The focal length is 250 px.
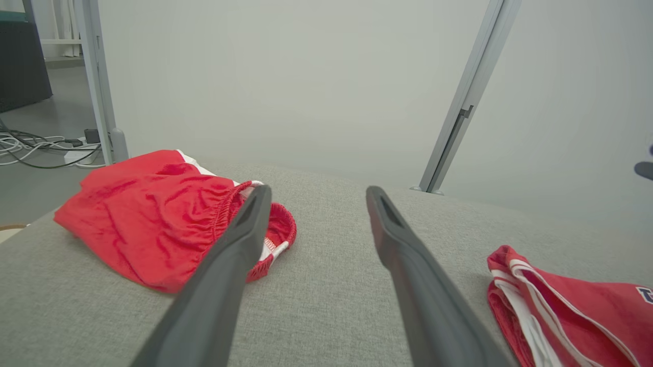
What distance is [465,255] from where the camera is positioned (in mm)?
305

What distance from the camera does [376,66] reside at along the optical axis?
2.078 ft

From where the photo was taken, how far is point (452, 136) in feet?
2.337

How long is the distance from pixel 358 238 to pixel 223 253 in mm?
243

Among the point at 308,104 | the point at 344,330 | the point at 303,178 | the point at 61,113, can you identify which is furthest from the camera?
the point at 61,113

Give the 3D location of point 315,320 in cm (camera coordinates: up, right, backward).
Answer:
(-11.8, -0.9, -20.5)

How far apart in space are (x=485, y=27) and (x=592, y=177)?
1.820ft

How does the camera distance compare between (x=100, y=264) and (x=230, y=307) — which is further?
(x=100, y=264)

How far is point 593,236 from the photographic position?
413mm

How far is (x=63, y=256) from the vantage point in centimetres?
22.0

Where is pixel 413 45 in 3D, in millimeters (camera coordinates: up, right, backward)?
(324, 211, -605)

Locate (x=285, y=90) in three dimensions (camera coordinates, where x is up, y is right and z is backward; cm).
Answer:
(23.5, -11.1, -68.0)

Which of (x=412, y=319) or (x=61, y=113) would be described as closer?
(x=412, y=319)

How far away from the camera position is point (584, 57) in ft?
1.889

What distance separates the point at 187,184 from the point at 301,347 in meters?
0.216

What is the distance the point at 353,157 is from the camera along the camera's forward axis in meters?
0.747

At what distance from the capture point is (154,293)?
7.95 inches

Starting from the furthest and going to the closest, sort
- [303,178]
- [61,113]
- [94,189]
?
[61,113]
[303,178]
[94,189]

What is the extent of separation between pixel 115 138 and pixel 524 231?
109.6 centimetres

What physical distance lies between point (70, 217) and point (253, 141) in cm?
55.7

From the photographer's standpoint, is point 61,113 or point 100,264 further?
point 61,113

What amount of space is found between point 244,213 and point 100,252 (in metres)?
0.218

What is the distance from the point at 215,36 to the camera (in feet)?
2.075
